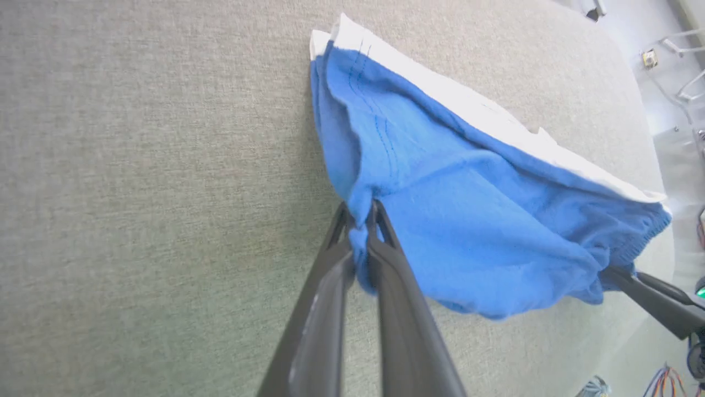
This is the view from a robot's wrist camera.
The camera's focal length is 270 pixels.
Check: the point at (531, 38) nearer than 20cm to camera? no
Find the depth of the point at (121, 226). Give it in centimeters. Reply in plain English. Along the camera's viewing axis, the point at (121, 226) is 11.4cm out.
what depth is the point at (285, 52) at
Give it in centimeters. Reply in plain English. From the lens, the point at (285, 52) is about 15.9cm away.
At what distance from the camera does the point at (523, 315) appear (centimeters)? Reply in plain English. The point at (523, 315) lies at roughly 22.0cm from the camera.
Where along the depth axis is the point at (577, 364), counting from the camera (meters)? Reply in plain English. The depth of the point at (577, 364) is 0.259m.
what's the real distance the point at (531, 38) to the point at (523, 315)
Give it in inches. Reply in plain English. The distance separating the point at (531, 38) and the point at (523, 315) is roughly 11.2in.
